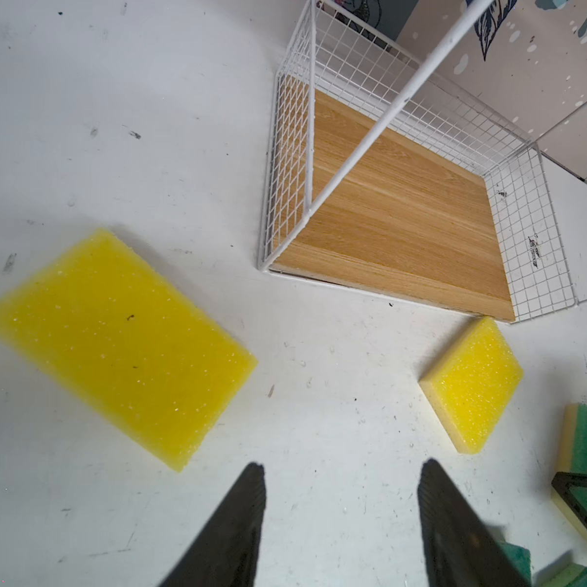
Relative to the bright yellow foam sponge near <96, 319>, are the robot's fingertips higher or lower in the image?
lower
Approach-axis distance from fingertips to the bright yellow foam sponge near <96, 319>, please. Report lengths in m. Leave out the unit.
0.084
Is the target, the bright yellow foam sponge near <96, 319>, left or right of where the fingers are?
left
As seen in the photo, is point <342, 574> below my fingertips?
yes
